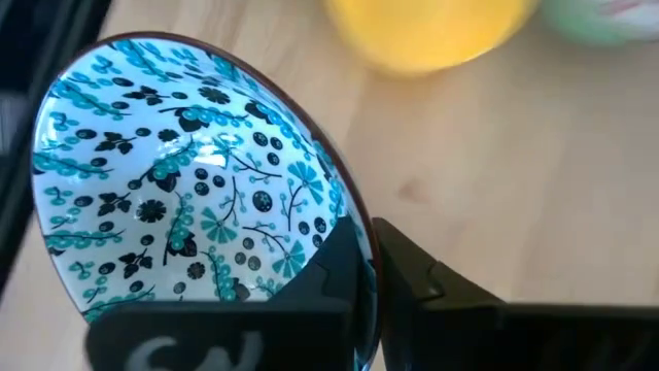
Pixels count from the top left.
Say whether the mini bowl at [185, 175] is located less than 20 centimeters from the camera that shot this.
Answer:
Yes
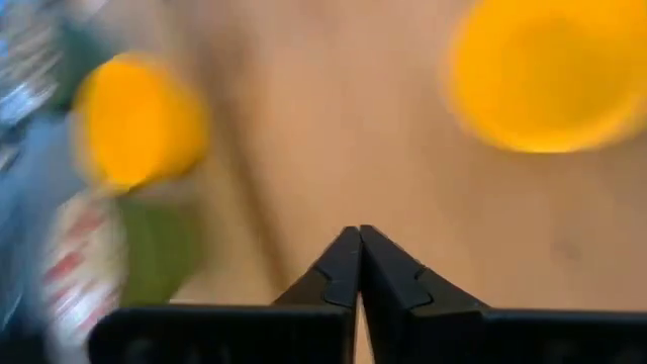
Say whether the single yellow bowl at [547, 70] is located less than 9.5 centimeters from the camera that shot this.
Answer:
No
